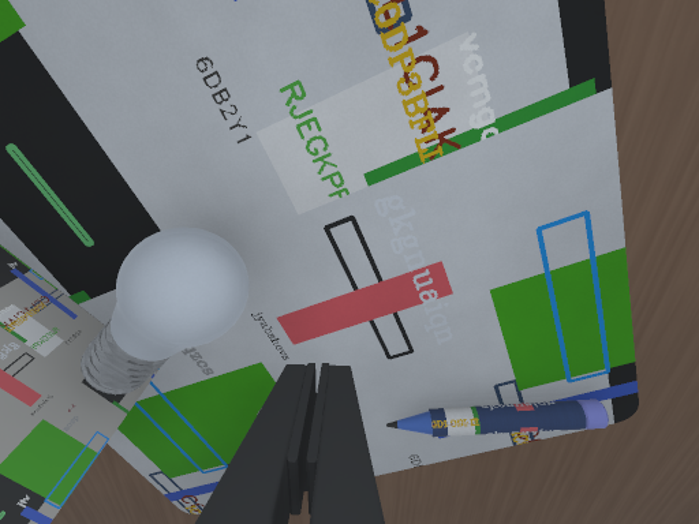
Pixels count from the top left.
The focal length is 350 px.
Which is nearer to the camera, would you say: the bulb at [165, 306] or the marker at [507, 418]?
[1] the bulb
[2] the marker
[1]

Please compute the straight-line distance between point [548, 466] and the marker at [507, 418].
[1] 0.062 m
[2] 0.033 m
[1]

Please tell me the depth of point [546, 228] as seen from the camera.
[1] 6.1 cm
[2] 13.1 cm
[2]

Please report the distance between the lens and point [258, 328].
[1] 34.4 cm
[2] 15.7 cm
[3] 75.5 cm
[2]

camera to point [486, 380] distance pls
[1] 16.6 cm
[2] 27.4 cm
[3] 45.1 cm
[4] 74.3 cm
[1]

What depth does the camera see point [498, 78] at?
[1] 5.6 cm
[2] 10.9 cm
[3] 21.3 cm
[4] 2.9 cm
[2]

